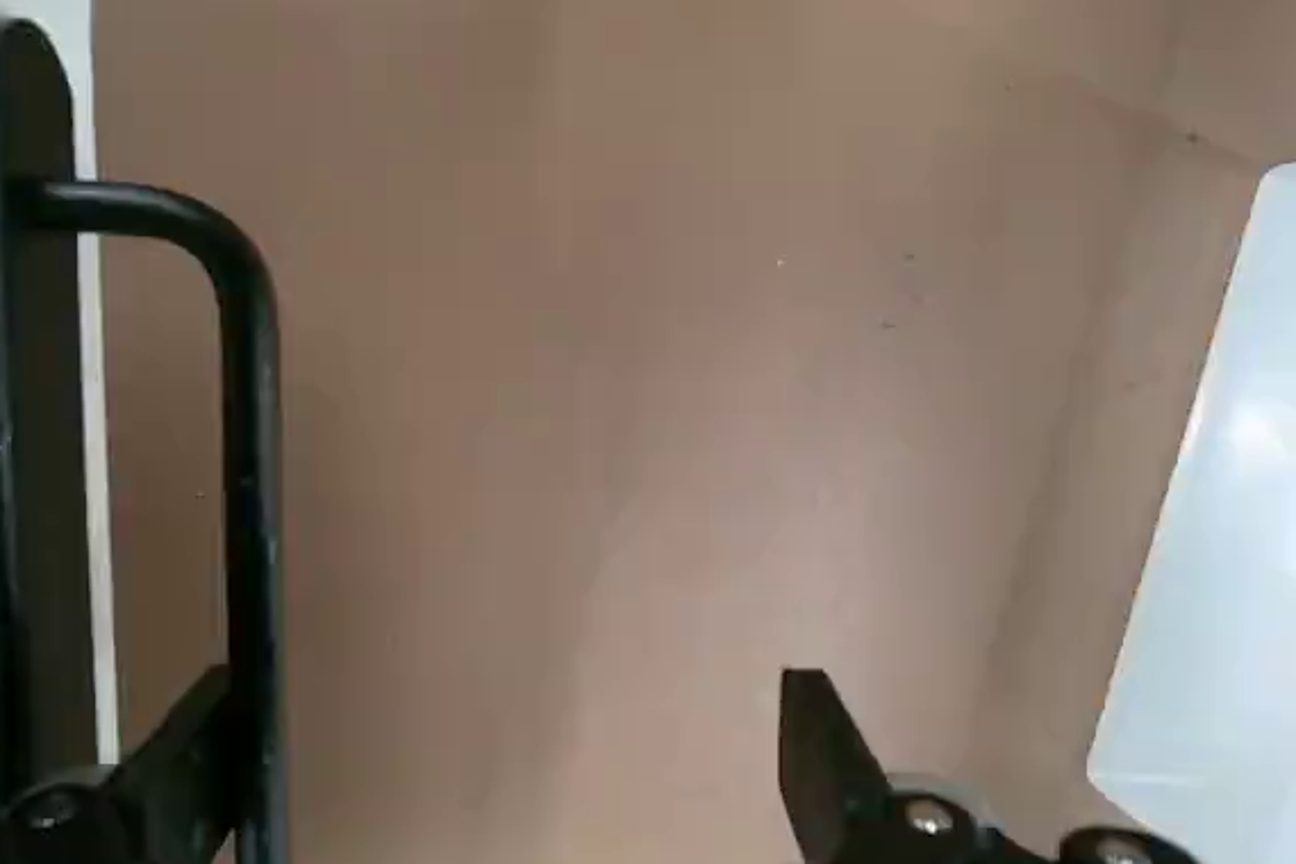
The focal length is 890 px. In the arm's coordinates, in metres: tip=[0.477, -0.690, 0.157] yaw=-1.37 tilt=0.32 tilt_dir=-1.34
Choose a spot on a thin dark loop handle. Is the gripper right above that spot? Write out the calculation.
Thin dark loop handle: pixel (51, 205)
Where the gripper would land: (414, 492)
Gap right in the image ≈ -0.067 m
Gap up in the image ≈ 0.080 m
Image right, in the arm's axes = (cos(yaw), sin(yaw)) = (cos(-1.37), sin(-1.37)) = (0.199, -0.980)
Image up, in the arm's axes = (-sin(yaw), cos(yaw)) = (0.980, 0.199)
Move = gap right × image right + gap up × image up = -0.067 × (0.199, -0.980) + 0.080 × (0.980, 0.199) = (0.065, 0.082) m
New position = tip + move = (0.477, -0.690) + (0.065, 0.082) = (0.542, -0.608) m
Length of the move = √(0.065² + 0.082²) = 0.105 m
Lined up (within 0.02 m)? 0.105 ≥ 0.02, so no
